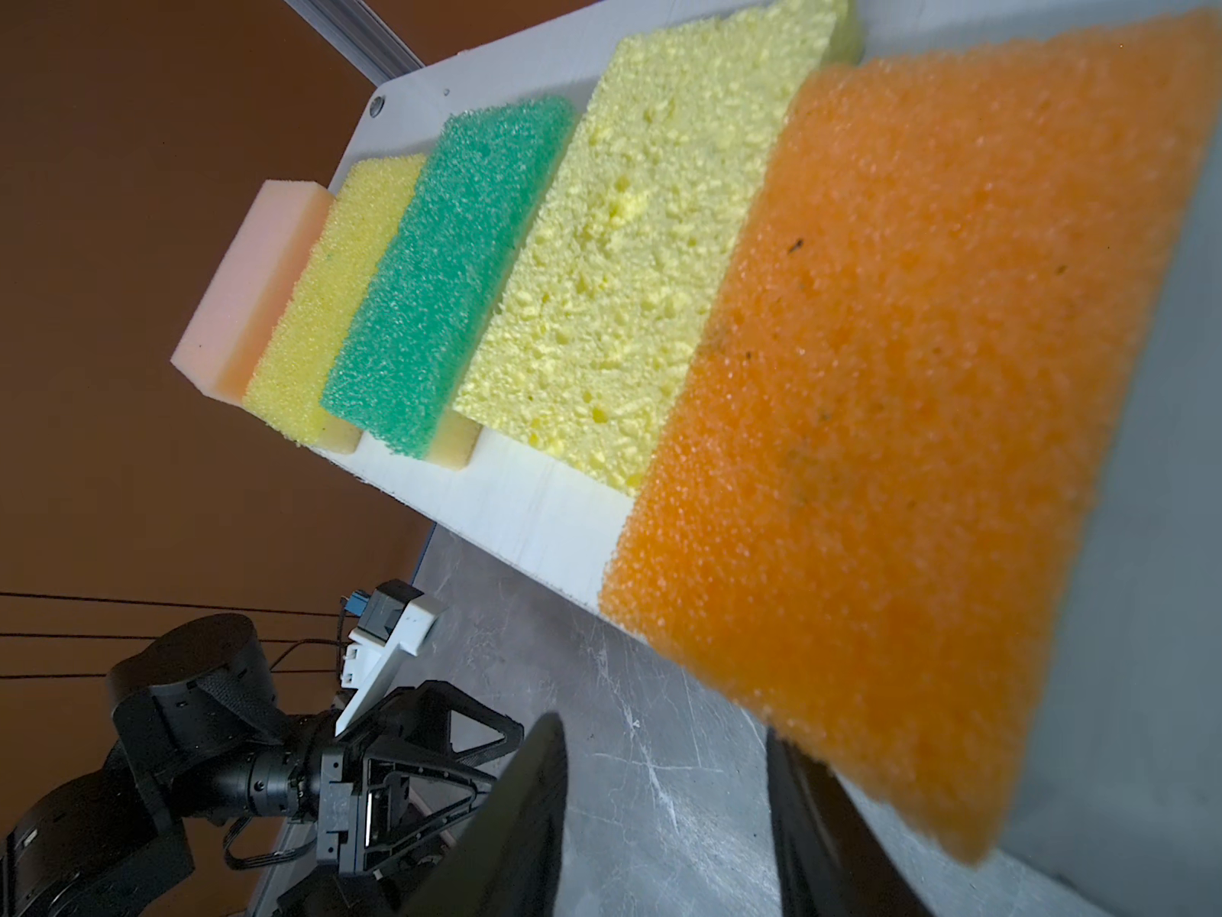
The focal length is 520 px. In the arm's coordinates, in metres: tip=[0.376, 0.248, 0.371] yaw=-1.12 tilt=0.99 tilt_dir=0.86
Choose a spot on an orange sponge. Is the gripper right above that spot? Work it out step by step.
Orange sponge: at (903, 445)
Spot straight below the gripper: (660, 738)
Error right in the image ≈ 0.050 m
Error up in the image ≈ 0.039 m
Image right, in the arm's axes = (cos(yaw), sin(yaw)) = (cos(-1.12), sin(-1.12)) = (0.436, -0.900)
Image up, in the arm's axes = (-sin(yaw), cos(yaw)) = (0.900, 0.436)
Move = error right × image right + error up × image up = 0.050 × (0.436, -0.900) + 0.039 × (0.900, 0.436) = (0.057, -0.028) m
Goal = tip + move = (0.376, 0.248) + (0.057, -0.028) = (0.433, 0.220) m
Distance to move = √(0.057² + (-0.028)²) = 0.064 m
Lined up (within 0.02 m)? 0.064 ≥ 0.02, so no
